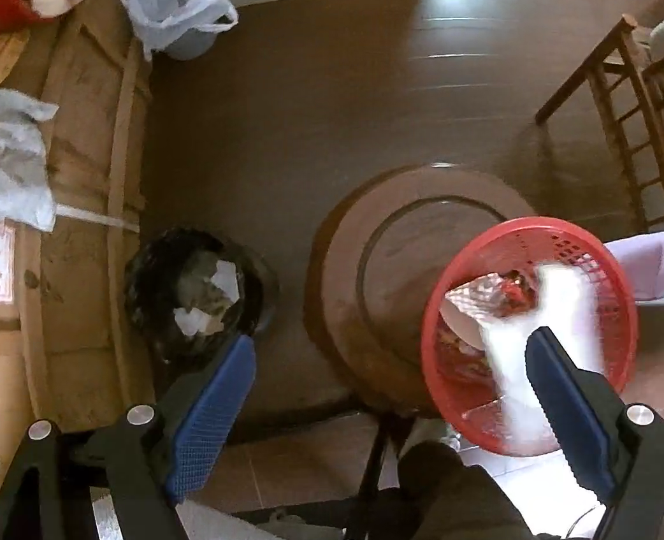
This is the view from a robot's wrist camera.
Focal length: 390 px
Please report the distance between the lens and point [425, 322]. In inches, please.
~11.7 inches
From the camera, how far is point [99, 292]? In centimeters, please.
~68.8 centimeters
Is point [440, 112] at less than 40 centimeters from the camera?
nope
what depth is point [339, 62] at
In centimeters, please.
~93.6 centimeters
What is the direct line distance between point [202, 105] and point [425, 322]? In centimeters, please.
~90.0 centimeters
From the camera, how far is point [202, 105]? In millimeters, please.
~939 millimeters
